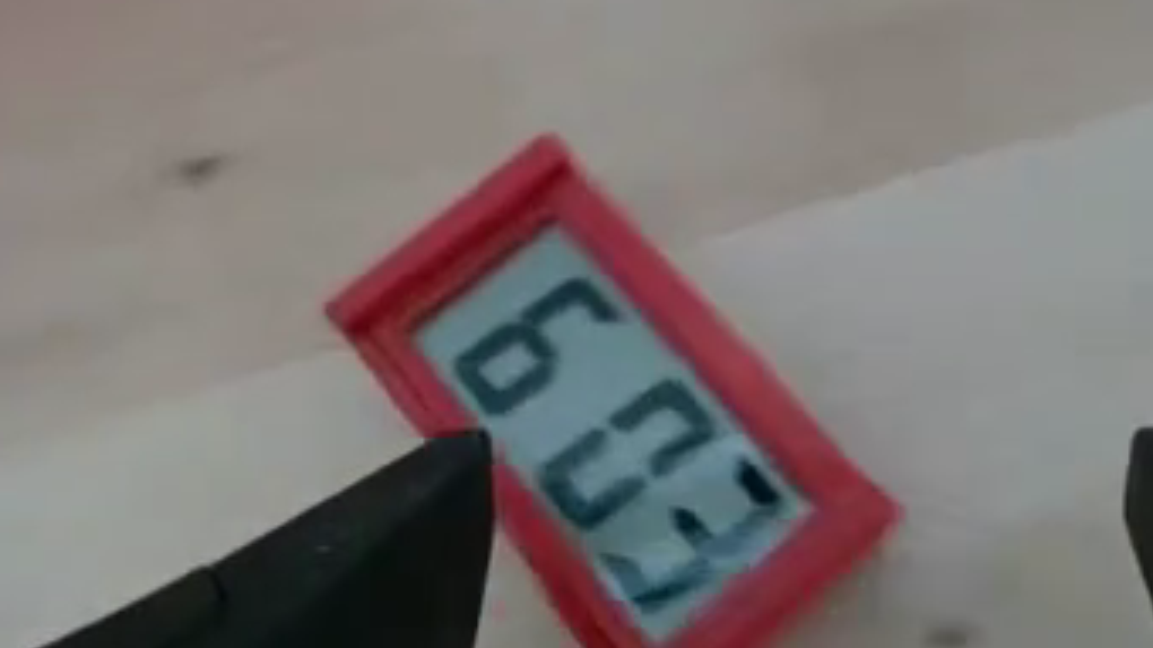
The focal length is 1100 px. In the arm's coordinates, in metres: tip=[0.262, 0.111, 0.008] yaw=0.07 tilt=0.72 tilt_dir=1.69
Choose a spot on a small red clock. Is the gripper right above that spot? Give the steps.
Small red clock: pixel (690, 510)
Spot straight below the gripper: (799, 491)
Gap right in the picture: about -0.013 m
Gap up in the picture: about -0.002 m
Picture right, in the arm's axes = (cos(yaw), sin(yaw)) = (cos(0.07), sin(0.07)) = (0.998, 0.070)
Picture up, in the arm's axes = (-sin(yaw), cos(yaw)) = (-0.070, 0.998)
Move = gap right * picture right + gap up * picture up = -0.013 * (0.998, 0.070) + (-0.002) * (-0.070, 0.998) = (-0.013, -0.003) m
Goal = tip + move = (0.262, 0.111) + (-0.013, -0.003) = (0.249, 0.108) m
Distance to move = sqrt((-0.013)^2 + (-0.003)^2) = 0.013 m
Lined up (within 0.02 m)? 0.013 < 0.02, so yes
